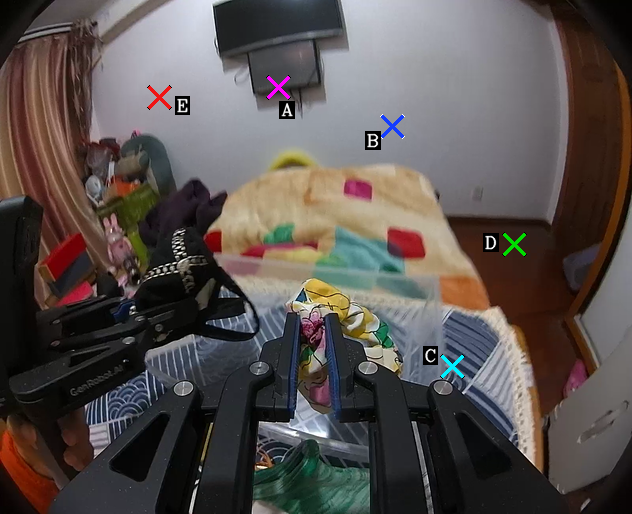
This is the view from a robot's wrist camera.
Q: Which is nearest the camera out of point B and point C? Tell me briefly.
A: Point C, I think.
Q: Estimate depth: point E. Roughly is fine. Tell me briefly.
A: Its depth is about 117 centimetres.
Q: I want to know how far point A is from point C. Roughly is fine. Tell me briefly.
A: approx 143 centimetres
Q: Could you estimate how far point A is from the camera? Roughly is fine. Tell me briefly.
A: I'd say 109 centimetres.
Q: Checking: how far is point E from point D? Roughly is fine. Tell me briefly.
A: About 270 centimetres apart.
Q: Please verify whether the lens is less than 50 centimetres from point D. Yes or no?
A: No
